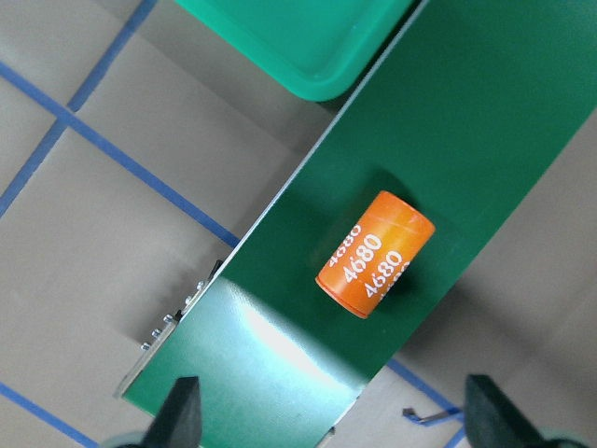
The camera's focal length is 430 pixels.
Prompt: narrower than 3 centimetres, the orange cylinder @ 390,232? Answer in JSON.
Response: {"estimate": false}

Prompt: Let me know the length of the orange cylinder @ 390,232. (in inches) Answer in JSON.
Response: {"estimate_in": 3.2}

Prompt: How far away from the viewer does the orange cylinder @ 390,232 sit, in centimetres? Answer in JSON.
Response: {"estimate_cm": 29.4}

